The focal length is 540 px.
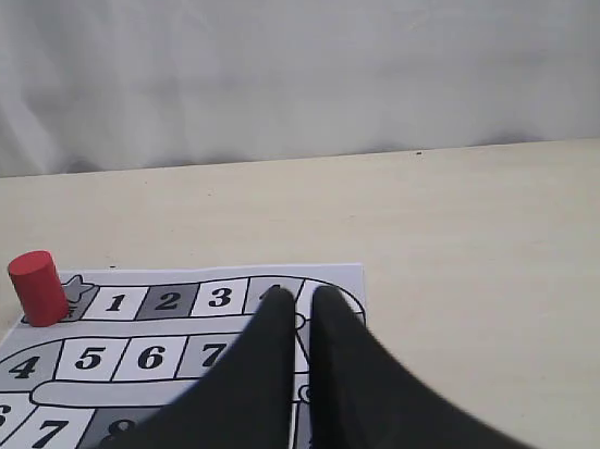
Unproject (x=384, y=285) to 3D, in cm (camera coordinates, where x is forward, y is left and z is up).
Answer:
(46.7, -7.3, -5.2)

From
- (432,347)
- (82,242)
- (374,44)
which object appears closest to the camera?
(432,347)

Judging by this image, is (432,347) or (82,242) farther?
(82,242)

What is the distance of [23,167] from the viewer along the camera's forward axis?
748 mm

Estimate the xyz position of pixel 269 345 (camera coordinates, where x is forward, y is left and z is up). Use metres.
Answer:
(0.089, 0.005, -0.020)

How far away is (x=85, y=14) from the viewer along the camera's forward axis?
637 millimetres

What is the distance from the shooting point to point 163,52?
2.164ft

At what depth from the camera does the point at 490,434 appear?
0.064 meters

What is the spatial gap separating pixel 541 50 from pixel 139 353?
0.564 m

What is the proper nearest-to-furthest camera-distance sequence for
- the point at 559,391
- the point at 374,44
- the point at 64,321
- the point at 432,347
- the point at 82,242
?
the point at 559,391 < the point at 432,347 < the point at 64,321 < the point at 82,242 < the point at 374,44

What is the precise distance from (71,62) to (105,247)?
0.273 m

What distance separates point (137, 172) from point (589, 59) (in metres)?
0.583

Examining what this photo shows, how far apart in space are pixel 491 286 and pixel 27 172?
63.1 centimetres

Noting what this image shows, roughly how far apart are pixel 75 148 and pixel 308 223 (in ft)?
1.230

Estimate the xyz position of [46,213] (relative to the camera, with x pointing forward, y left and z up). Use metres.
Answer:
(0.627, 0.298, 0.013)

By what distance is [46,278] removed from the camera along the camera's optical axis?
435mm

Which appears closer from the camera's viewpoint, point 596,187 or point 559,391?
point 559,391

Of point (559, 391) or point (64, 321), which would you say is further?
point (64, 321)

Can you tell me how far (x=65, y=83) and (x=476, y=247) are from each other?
538 millimetres

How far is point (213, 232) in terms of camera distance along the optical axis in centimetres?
56.2

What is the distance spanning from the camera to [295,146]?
2.372ft

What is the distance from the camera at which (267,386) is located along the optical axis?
0.249 feet

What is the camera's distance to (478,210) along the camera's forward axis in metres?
0.565
